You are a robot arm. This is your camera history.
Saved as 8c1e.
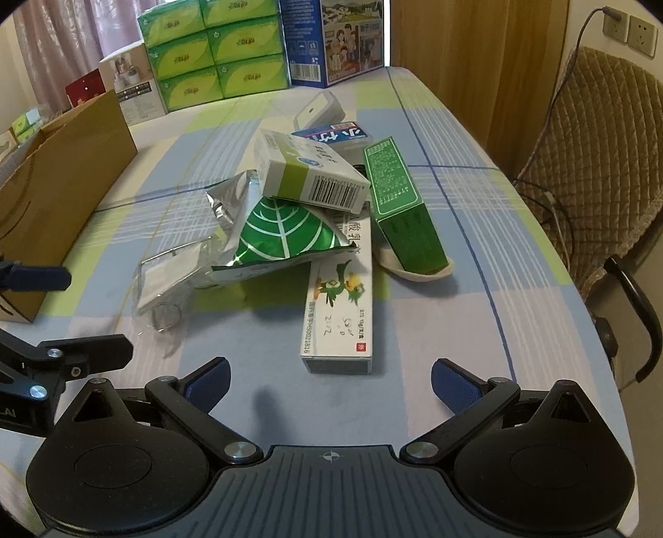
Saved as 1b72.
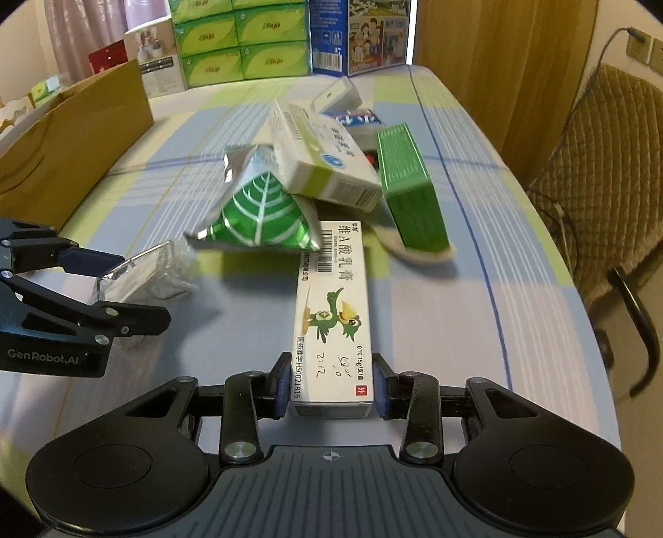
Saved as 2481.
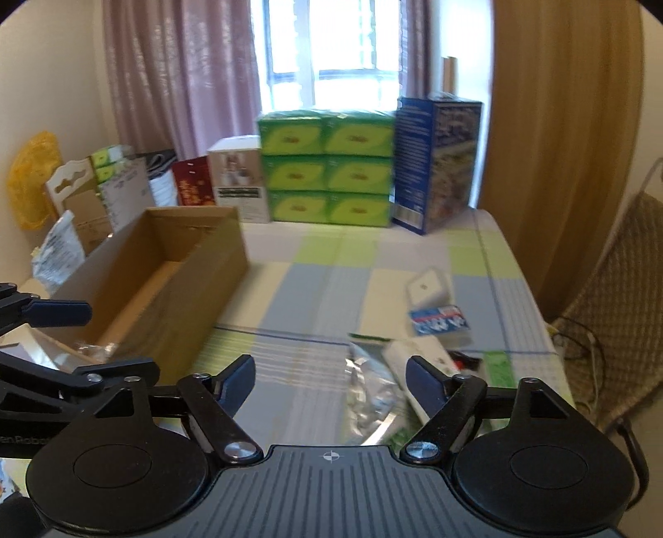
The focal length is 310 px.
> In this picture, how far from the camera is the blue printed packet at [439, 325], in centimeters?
39.2 centimeters
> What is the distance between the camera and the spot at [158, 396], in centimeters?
7.5 centimeters
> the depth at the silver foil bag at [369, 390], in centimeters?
31.9 centimeters
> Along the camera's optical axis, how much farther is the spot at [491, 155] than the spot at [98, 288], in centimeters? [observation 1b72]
16.2 centimeters
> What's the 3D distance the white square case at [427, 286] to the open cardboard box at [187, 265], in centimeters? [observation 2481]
33.3 centimeters
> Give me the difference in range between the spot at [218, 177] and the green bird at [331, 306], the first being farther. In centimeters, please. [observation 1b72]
14.7 centimeters
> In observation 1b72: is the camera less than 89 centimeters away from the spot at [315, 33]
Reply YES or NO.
YES
